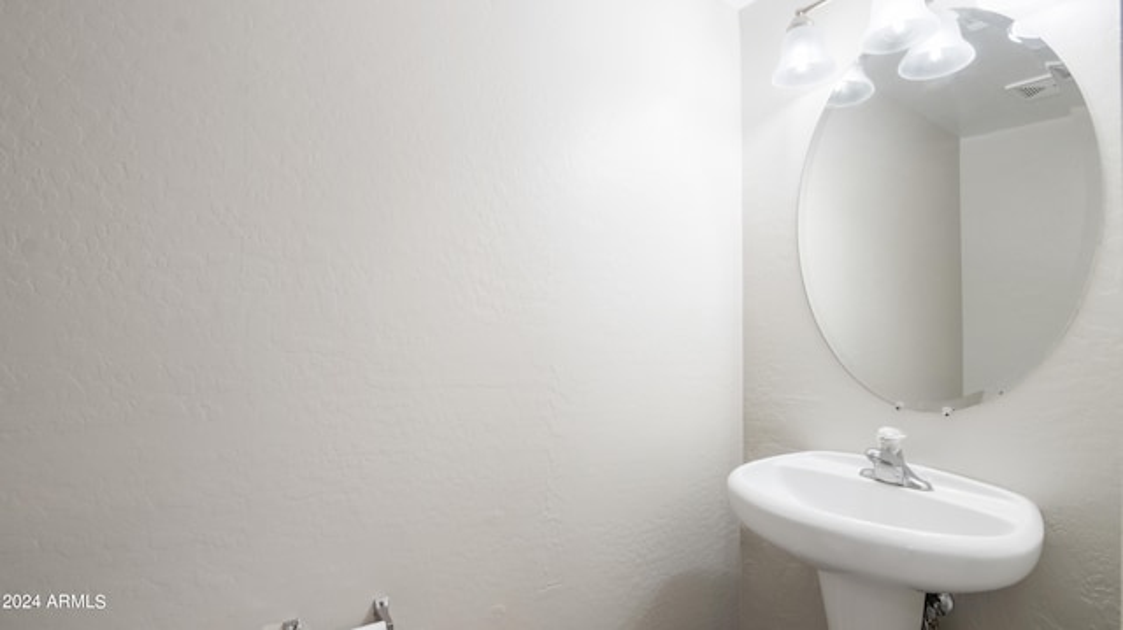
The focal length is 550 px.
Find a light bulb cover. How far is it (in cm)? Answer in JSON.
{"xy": [937, 53], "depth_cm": 110.4}
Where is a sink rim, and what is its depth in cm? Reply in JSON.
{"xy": [890, 539], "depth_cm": 83.0}
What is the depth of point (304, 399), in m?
0.890
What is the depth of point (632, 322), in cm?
124.2
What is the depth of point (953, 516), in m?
0.983
